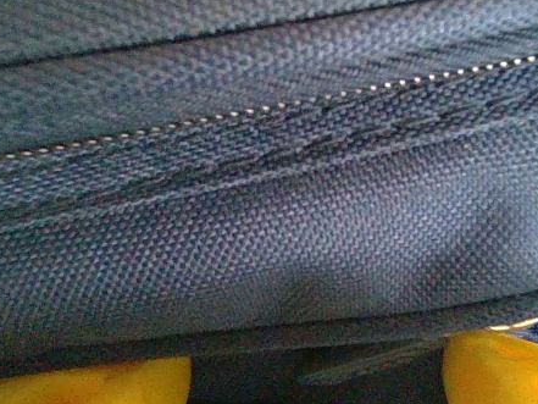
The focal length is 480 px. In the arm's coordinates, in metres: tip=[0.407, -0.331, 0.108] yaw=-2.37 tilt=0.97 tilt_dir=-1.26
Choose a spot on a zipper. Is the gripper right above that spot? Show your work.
Zipper: at (509, 64)
Where the gripper would land: (317, 349)
Gap right in the picture ≈ -0.009 m (as if seen from straight overhead; perspective puts the point's pixel right of the landing spot)
Gap up in the picture ≈ 0.031 m
Picture right, in the arm's axes = (cos(yaw), sin(yaw)) = (cos(-2.37), sin(-2.37)) = (-0.717, -0.697)
Picture up, in the arm's axes = (-sin(yaw), cos(yaw)) = (0.697, -0.717)
Move = gap right × picture right + gap up × picture up = -0.009 × (-0.717, -0.697) + 0.031 × (0.697, -0.717) = (0.028, -0.016) m
Goal = tip + move = (0.407, -0.331) + (0.028, -0.016) = (0.435, -0.347) m
Length of the move = √(0.028² + (-0.016)²) = 0.032 m
Lined up (within 0.02 m)? 0.032 ≥ 0.02, so no
